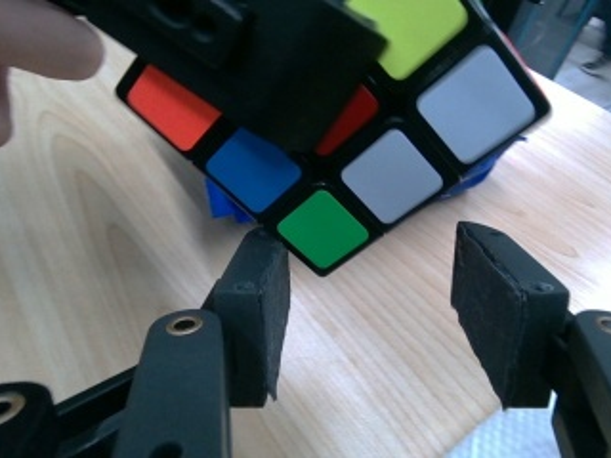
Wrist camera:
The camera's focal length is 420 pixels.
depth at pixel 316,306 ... 201 mm
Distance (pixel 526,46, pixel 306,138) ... 1736 mm
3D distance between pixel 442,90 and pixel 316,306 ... 141 mm
